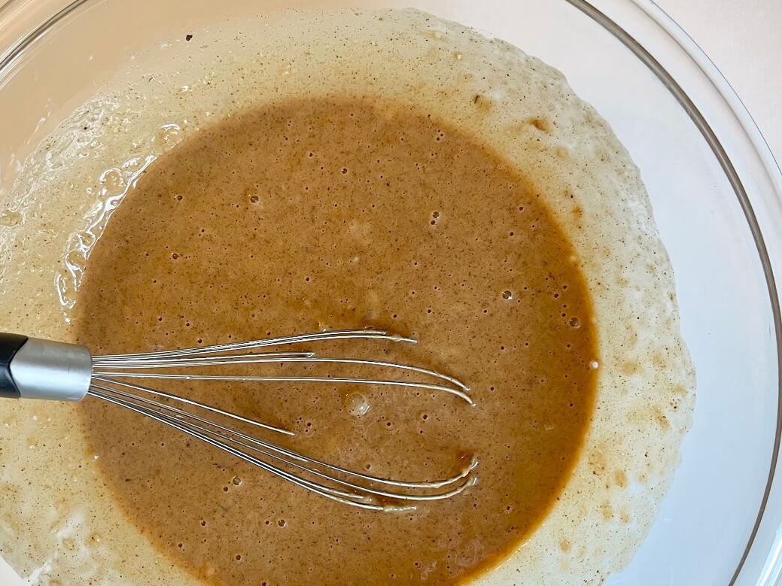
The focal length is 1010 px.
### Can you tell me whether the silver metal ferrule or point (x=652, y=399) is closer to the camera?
silver metal ferrule

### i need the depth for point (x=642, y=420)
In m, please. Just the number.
0.318

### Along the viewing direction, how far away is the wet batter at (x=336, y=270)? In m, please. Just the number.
0.309

